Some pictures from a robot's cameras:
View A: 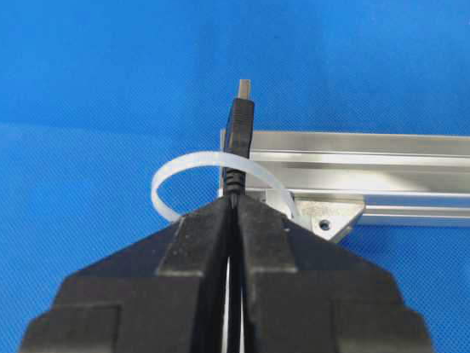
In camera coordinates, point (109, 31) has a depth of 29.8 cm.
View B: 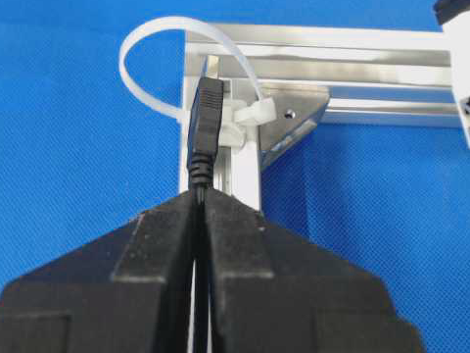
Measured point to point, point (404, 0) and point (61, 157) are 18.2 cm apart.
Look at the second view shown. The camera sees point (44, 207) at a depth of 24.8 cm.
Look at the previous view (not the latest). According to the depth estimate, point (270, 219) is 12.9 cm from the camera.
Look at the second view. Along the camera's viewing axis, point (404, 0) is 31.6 cm out.
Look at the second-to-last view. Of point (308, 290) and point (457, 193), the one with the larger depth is point (457, 193).
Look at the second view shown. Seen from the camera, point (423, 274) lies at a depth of 24.7 cm.
